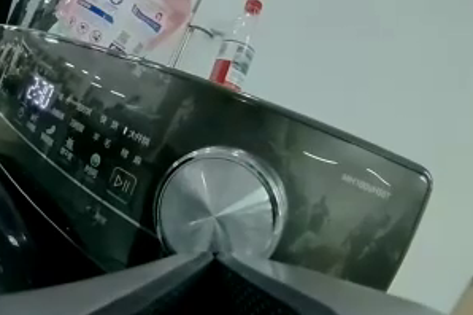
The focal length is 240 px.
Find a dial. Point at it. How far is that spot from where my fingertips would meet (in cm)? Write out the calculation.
Where the fingertips would meet: at (207, 252), depth ~ 10.7 cm
Dial: at (221, 201), depth ~ 11.1 cm
Ahead = object depth - fingertip depth = 11.1 - 10.7 = 0.4 cm
Right of the fingertips ~ 0.7 cm
Down from the fingertips ~ -2.4 cm
Total distance = sqrt(ahead**2 + right**2 + down**2) = sqrt(0.4**2 + 0.7**2 + (-2.4)**2) = 2.5 cm
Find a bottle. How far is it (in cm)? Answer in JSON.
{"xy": [235, 56], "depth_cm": 40.4}
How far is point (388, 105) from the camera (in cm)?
76.6
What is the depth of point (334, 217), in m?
0.115
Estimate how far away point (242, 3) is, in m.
0.964
